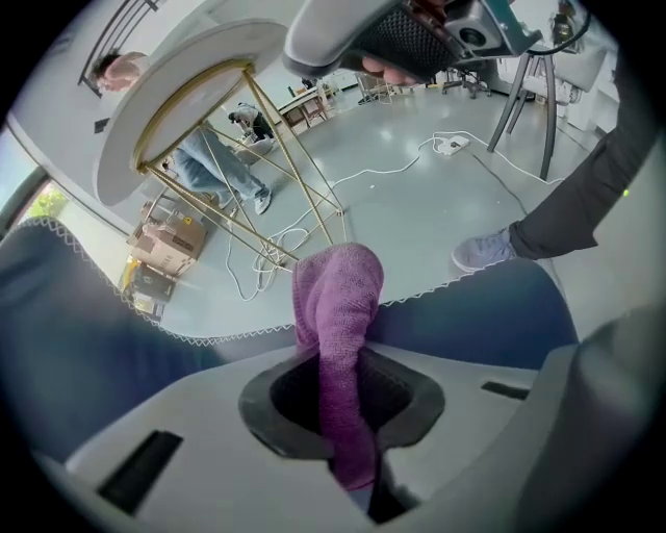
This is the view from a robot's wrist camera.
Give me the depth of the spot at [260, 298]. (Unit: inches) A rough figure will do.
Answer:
Close to 29in.
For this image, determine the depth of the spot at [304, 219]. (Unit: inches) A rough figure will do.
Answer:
Somewhere near 34in.
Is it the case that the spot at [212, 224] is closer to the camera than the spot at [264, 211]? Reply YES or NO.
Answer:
NO
